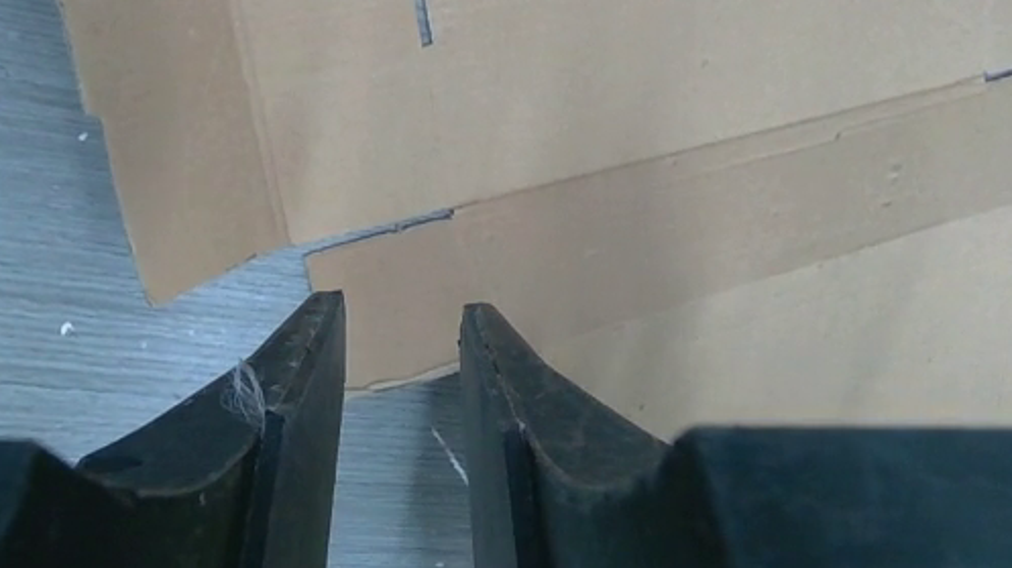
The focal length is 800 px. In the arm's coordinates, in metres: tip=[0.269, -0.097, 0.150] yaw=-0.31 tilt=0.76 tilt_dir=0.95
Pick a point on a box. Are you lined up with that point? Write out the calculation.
Box: at (679, 1)
Where the gripper would land, going straight down: (287, 196)
Gap right in the picture ≈ 0.151 m
Gap up in the picture ≈ 0.072 m
Picture right, in the arm's axes = (cos(yaw), sin(yaw)) = (cos(-0.31), sin(-0.31)) = (0.952, -0.305)
Picture up, in the arm's axes = (-sin(yaw), cos(yaw)) = (0.305, 0.952)
Move = gap right × picture right + gap up × picture up = 0.151 × (0.952, -0.305) + 0.072 × (0.305, 0.952) = (0.166, 0.022) m
Target = tip + move = (0.269, -0.097) + (0.166, 0.022) = (0.435, -0.075) m
Length of the move = √(0.166² + 0.022²) = 0.167 m
Lined up (within 0.02 m)? 0.167 ≥ 0.02, so no
